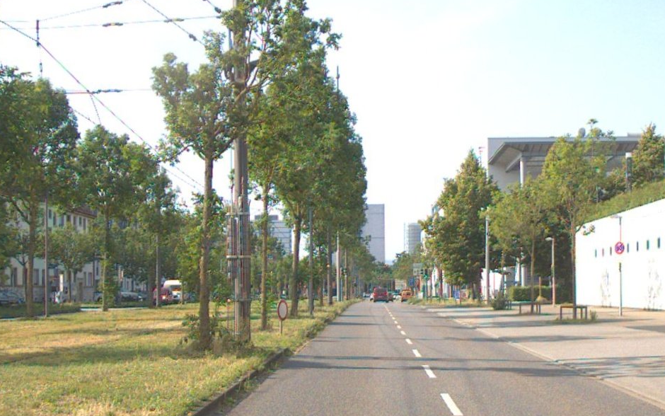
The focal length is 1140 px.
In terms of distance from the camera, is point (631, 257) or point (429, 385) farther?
point (631, 257)

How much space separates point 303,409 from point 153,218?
59.8 m

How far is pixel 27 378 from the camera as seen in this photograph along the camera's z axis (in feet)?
53.7

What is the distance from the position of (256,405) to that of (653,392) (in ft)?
20.6

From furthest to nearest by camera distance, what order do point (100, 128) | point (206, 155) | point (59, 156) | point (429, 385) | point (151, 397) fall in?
1. point (100, 128)
2. point (59, 156)
3. point (206, 155)
4. point (429, 385)
5. point (151, 397)

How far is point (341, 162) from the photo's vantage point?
150 feet

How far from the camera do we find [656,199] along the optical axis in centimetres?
5955

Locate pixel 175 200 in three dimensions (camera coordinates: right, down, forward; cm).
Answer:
(-1007, -43, 7390)

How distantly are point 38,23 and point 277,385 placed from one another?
41.0 feet

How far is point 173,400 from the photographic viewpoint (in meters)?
12.4

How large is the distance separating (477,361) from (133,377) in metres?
8.78

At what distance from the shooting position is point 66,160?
166 feet

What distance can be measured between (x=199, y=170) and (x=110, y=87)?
16.0ft

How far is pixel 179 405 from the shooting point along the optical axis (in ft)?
40.1

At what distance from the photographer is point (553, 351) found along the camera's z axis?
26021 millimetres

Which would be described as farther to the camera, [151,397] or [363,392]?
[363,392]

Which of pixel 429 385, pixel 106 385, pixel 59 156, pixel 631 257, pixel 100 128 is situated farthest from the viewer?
pixel 631 257

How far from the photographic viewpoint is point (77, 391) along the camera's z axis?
14.1 meters

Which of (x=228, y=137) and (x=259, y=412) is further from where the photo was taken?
(x=228, y=137)

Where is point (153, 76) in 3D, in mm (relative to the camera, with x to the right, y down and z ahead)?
(-3377, -2345, 21855)

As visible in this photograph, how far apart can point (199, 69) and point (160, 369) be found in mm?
6259

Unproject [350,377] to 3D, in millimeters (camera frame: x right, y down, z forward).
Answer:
(298, 2647, 18625)

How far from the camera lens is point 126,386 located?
48.0 ft
